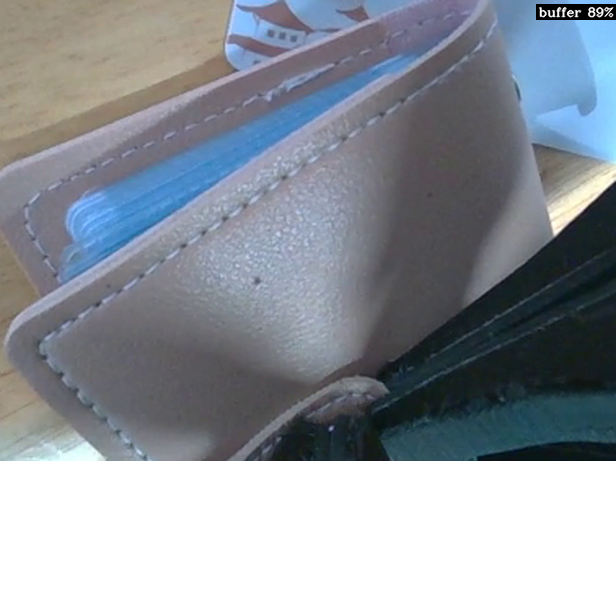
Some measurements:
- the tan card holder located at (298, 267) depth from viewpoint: 7.9 centimetres.
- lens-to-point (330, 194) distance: 7.8 centimetres.
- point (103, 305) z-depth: 7.1 centimetres.
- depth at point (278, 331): 8.1 centimetres.
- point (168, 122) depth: 7.7 centimetres.
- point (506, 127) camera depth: 8.7 centimetres.
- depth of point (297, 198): 7.6 centimetres.
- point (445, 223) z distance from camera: 8.7 centimetres.
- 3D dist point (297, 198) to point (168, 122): 1.8 centimetres.
